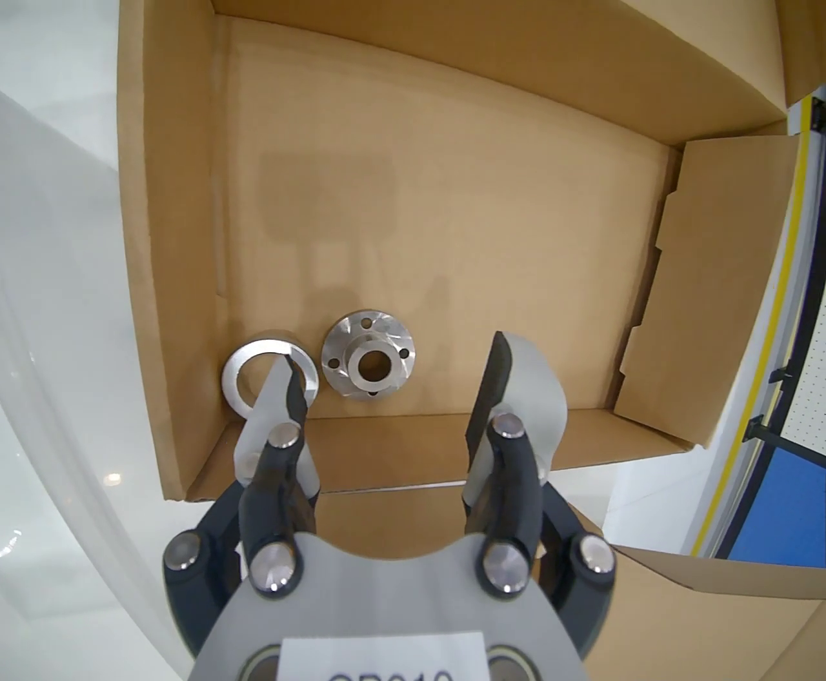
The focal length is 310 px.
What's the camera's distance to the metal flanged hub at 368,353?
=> 185 mm
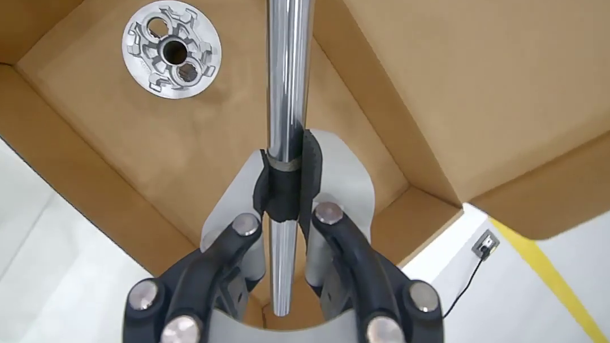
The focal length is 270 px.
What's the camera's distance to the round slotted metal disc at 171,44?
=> 158 mm
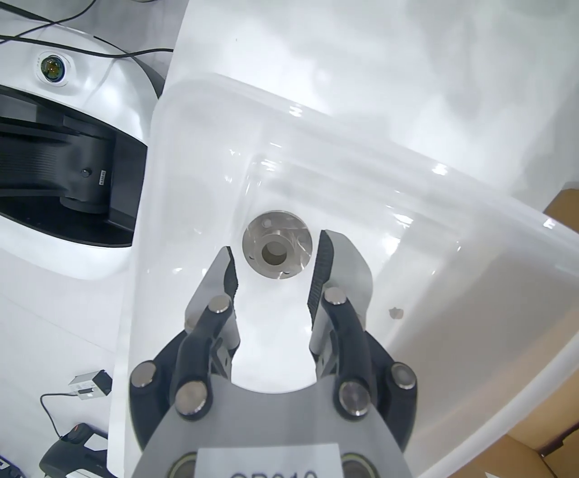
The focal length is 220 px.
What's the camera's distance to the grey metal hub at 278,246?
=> 169 mm
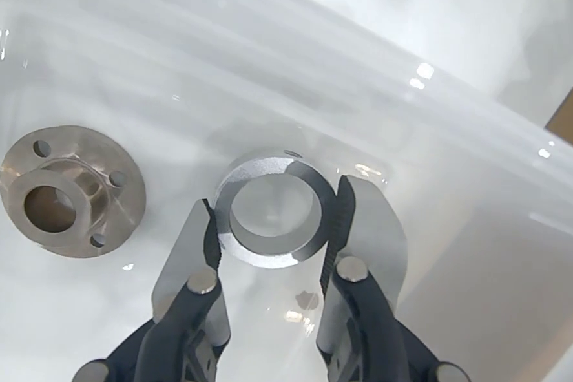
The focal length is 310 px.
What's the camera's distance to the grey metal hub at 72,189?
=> 118 mm
